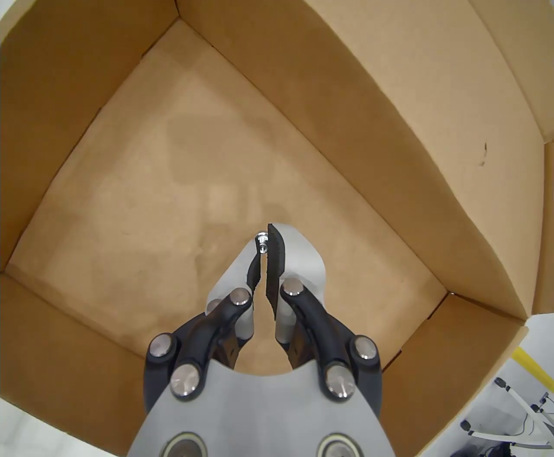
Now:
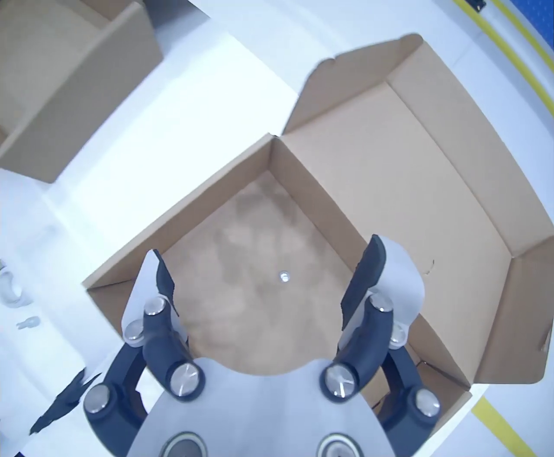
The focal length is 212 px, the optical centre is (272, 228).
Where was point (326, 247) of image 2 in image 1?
[312, 155]
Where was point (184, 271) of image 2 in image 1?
[75, 237]
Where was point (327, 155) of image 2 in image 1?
out of view
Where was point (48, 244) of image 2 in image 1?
out of view
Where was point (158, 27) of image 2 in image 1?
out of view
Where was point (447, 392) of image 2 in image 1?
[493, 330]
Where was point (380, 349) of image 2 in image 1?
on the gripper
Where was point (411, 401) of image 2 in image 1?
on the gripper
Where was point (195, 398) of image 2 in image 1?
on the gripper
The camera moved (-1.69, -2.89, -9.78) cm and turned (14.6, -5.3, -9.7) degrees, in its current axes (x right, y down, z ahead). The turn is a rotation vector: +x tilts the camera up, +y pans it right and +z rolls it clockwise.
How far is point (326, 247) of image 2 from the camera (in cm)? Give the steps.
Match in image 1: (312, 155)
Lens distortion: small
With the camera's turn undone = (312, 155) rotated by (-14.6, 5.3, 9.7) degrees = (337, 220)
Parallax in y = 220 − 247 = -27 px
Pixels from centre = 220 − 228 = -8 px
Depth = (focal length × move down − pixels from centre × move ahead) / parallax = (212 × (-2.89) − (-8) × (-9.78)) / (-27) = (-612.68 − 78.24) / (-27) = -690.92 / (-27) = 25.6 cm
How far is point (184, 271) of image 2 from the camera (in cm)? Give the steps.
Match in image 1: (75, 237)
Lens distortion: too large to triangulate
Depth ≈ 23.7 cm
